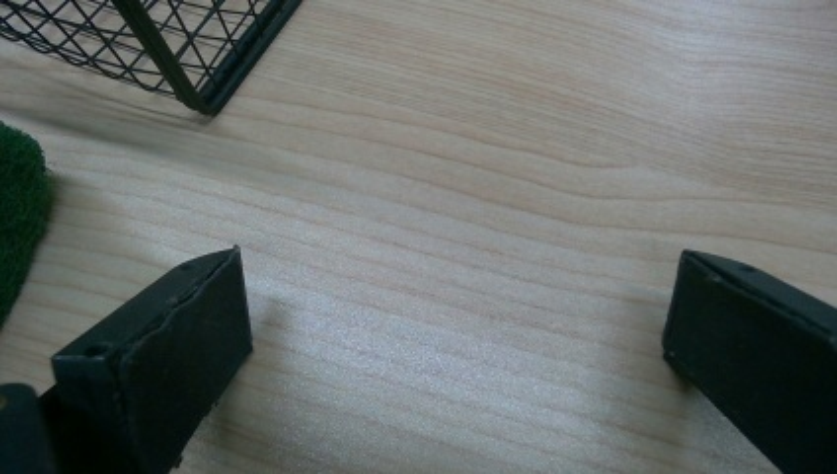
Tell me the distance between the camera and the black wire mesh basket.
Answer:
About 139 mm from the camera.
